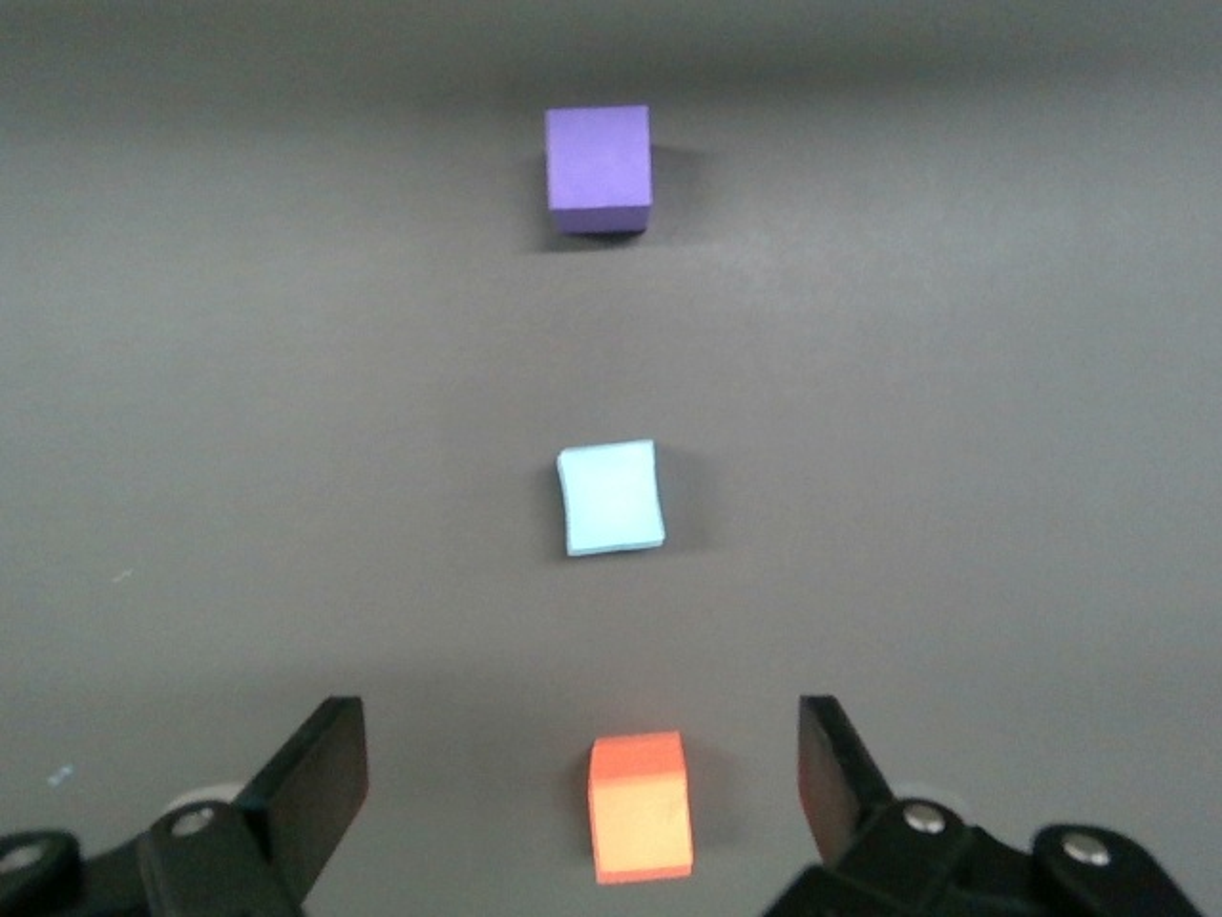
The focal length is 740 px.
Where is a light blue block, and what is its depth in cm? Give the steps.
Pixel: (608, 482)
Opposite edges: (605, 446), (617, 550)
Size in the image = sqrt((617 - 605)^2 + (550 - 446)^2) = 105 px
True size ≈ 6.8 cm
Distance = focal length * true size / size in the image = 740 * 6.8 / 105 = 47.9 cm
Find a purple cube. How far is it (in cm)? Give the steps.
Pixel: (600, 176)
Opposite edges: (596, 107), (601, 231)
Size in the image = sqrt((601 - 596)^2 + (231 - 107)^2) = 124 px
True size ≈ 7.4 cm
Distance = focal length * true size / size in the image = 740 * 7.4 / 124 = 44.2 cm
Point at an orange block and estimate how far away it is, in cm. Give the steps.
Pixel: (638, 772)
Opposite edges: (591, 812), (688, 803)
Size in the image = sqrt((688 - 591)^2 + (812 - 803)^2) = 97 px
True size ≈ 6.3 cm
Distance = focal length * true size / size in the image = 740 * 6.3 / 97 = 48.1 cm
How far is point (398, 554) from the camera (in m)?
0.52
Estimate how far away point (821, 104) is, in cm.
50.1
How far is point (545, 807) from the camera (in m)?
0.53
